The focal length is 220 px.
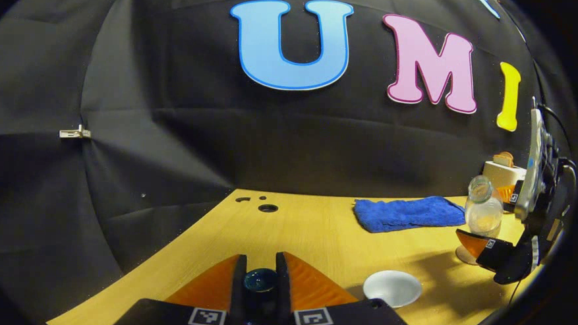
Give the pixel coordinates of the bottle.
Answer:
[479,213]

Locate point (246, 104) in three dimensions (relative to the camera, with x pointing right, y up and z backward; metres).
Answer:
(-0.114, 0.181, -0.549)

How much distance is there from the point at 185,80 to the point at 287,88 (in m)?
0.304

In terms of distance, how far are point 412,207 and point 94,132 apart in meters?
0.947

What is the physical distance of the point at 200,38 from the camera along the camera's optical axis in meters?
0.472

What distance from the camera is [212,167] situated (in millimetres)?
650

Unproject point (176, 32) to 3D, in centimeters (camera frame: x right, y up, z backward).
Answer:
(-32.4, 45.8, -46.2)

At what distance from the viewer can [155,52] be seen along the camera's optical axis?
48.5 centimetres

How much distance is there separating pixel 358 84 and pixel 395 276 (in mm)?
491

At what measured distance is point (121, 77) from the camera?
0.461 m

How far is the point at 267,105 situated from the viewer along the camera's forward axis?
54.7cm

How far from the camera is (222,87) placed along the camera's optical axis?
53.1 cm

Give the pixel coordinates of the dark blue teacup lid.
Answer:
(260, 285)

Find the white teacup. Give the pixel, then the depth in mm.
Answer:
(392,287), 215 mm

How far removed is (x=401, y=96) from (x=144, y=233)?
91.4 centimetres

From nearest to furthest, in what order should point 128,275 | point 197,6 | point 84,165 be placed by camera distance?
1. point 128,275
2. point 84,165
3. point 197,6

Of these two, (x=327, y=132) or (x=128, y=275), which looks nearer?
(x=128, y=275)

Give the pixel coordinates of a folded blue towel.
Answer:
(406, 212)

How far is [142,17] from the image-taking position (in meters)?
0.426

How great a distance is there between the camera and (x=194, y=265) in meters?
0.273

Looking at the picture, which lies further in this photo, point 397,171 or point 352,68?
point 397,171

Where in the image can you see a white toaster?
[501,171]
